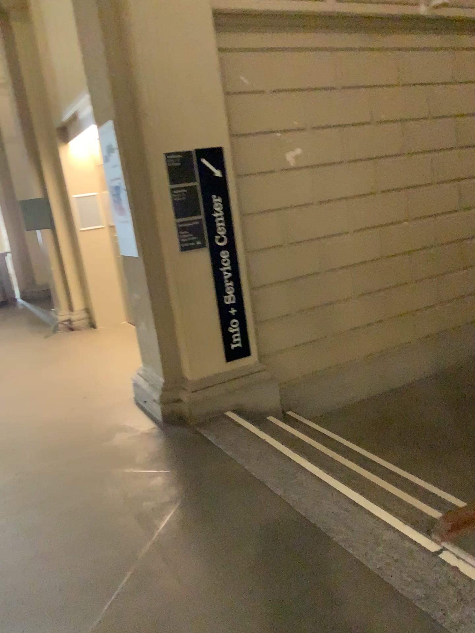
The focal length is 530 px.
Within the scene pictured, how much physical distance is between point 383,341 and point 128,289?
2.34 m

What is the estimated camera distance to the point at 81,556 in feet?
7.76

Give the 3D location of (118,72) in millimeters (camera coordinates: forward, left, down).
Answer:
(3350, 749, -1516)

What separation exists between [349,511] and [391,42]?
380cm

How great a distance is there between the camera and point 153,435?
351 centimetres

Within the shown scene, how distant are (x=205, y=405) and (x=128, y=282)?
1065 millimetres

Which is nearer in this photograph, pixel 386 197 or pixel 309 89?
pixel 309 89

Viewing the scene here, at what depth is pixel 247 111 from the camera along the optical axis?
381cm

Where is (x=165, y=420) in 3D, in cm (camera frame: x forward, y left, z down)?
(370, 50, 78)

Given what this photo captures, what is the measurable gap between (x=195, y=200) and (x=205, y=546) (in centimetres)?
219

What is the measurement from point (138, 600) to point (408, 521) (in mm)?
1178

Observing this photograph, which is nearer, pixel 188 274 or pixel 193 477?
pixel 193 477

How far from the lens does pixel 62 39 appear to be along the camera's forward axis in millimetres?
3783

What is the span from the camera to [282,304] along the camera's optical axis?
4.17 metres

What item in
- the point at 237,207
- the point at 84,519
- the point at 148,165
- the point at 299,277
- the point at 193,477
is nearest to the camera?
the point at 84,519

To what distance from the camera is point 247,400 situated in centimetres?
379

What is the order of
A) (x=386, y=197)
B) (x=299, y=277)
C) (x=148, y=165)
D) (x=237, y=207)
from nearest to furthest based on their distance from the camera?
(x=148, y=165) < (x=237, y=207) < (x=299, y=277) < (x=386, y=197)

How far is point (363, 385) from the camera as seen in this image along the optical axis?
15.3 feet

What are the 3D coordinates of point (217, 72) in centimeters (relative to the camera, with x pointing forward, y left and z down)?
(363, 13, -164)

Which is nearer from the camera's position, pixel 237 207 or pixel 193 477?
pixel 193 477

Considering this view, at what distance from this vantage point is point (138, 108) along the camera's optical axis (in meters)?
3.37

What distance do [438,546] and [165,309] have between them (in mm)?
2203

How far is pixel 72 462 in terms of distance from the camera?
328 centimetres
